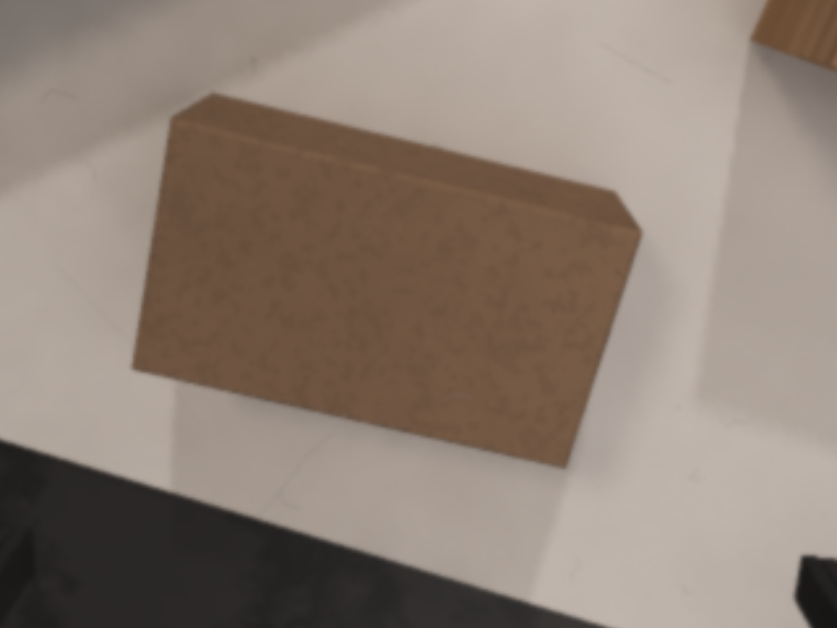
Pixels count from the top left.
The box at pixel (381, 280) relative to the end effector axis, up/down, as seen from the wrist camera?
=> Estimate: 1.5 centimetres up.
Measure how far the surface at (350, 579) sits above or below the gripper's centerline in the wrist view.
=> Approximately 6.2 centimetres down.
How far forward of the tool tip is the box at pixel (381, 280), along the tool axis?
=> Still 5.5 centimetres.
